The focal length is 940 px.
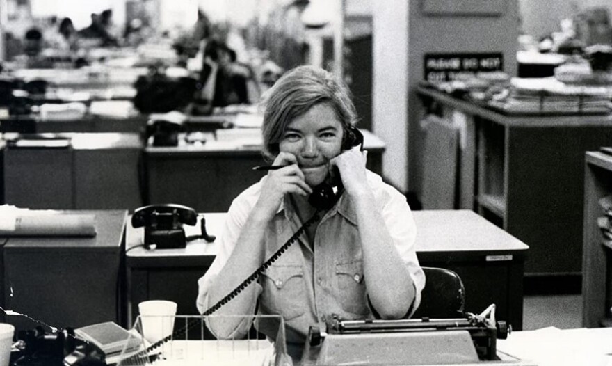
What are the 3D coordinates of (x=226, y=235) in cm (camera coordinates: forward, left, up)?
(238, 20, -13)

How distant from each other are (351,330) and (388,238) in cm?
48

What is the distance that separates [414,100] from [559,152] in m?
2.48

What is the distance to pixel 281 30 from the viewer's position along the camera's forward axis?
9.32 meters

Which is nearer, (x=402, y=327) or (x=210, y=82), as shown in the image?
(x=402, y=327)

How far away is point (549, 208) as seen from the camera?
17.3ft

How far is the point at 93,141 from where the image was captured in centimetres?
589

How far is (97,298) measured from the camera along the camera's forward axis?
3.32 metres

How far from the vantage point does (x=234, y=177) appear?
213 inches

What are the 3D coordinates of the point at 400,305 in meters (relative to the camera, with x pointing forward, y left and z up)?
(2.24, -0.22, -0.29)

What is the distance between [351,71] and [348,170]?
22.8ft

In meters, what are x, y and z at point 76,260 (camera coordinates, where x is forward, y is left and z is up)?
(3.26, 0.80, -0.27)

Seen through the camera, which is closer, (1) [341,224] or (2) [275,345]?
(2) [275,345]

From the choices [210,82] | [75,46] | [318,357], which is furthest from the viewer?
[75,46]

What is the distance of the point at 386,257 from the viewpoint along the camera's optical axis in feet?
7.30

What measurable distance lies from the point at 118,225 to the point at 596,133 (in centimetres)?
294

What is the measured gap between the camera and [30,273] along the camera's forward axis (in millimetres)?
3264

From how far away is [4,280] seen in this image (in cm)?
326

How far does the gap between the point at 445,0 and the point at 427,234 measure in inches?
171

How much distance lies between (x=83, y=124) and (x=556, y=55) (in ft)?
14.7

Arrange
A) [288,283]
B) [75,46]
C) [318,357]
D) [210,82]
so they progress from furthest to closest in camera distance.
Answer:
[75,46] > [210,82] > [288,283] > [318,357]

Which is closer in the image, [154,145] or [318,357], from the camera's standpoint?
[318,357]

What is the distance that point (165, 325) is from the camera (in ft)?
6.98
